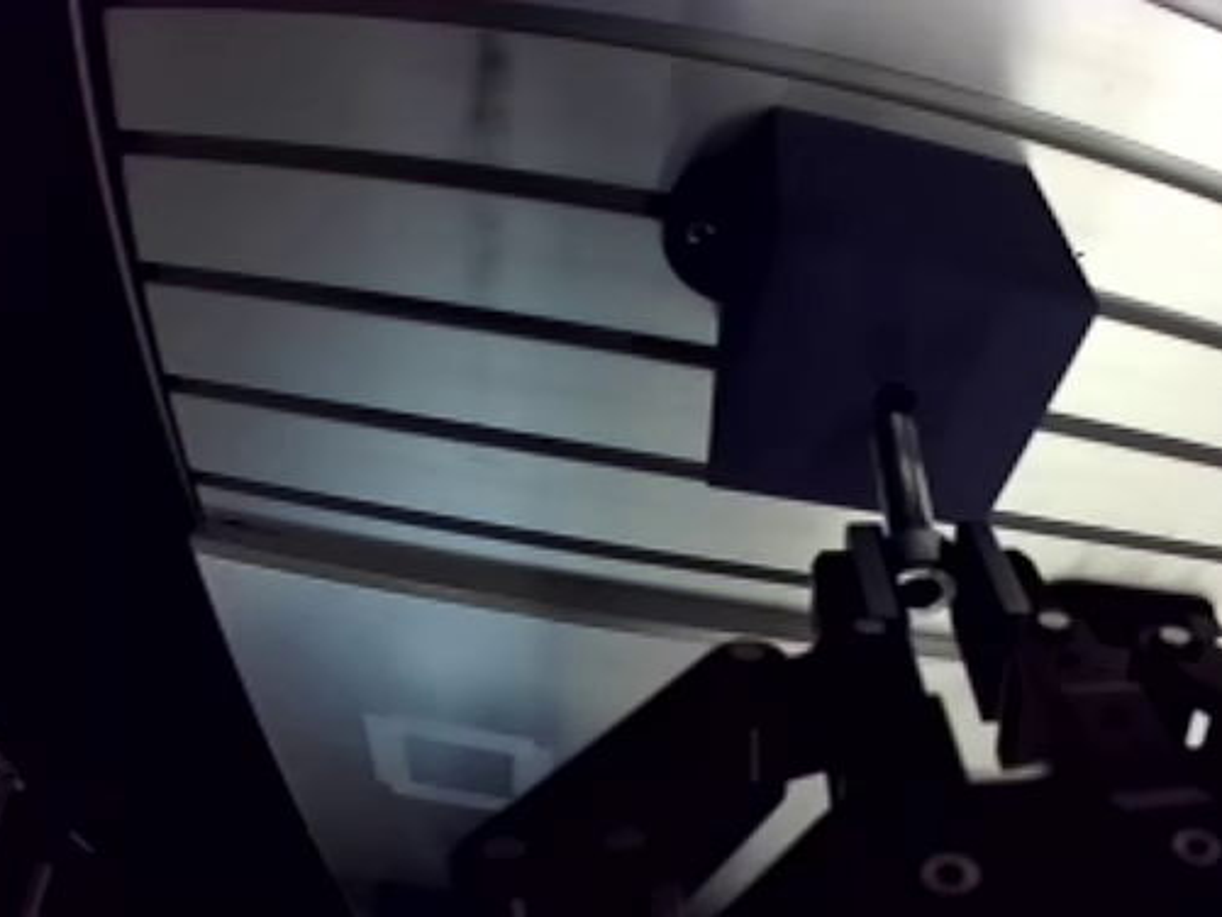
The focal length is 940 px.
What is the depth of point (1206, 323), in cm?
28.3
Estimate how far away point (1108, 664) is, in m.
0.125
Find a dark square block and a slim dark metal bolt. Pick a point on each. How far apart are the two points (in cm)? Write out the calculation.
Dark square block: pixel (874, 293), depth ≈ 19.5 cm
Slim dark metal bolt: pixel (901, 476), depth ≈ 19.1 cm
Difference in the image plane ≈ 3.9 cm
Depth difference = 19.5 - 19.1 = 0.4 cm
Total distance = sqrt(difference in the image plane^2 + depth difference^2) = sqrt(3.9^2 + 0.4^2) = 3.9 cm
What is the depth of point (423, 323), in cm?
28.3
